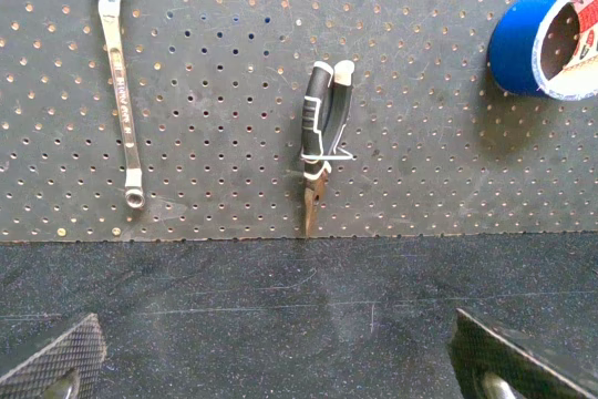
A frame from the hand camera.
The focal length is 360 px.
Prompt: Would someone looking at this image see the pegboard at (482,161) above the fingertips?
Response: Yes.

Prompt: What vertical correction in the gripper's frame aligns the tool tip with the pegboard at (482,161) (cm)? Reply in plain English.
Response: In the gripper frame, the vertical correction needed to align with the pegboard at (482,161) is 5.3 cm down.

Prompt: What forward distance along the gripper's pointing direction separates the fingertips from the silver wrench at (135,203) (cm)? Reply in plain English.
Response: Approx. 22.1 cm.

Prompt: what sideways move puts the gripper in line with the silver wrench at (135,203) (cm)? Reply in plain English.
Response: 13.9 cm to the left, more or less.

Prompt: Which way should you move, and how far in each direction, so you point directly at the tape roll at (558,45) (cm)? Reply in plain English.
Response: The move is 23.8 cm to the right and 5.6 cm up.

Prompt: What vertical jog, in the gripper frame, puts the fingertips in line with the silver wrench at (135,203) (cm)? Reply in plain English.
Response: The up/down offset of the silver wrench at (135,203) from the tool axis, in the gripper's frame, is 7.9 cm down.

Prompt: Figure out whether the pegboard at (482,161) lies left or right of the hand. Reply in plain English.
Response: That's right.

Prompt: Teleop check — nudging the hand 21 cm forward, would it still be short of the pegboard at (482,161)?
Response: yes

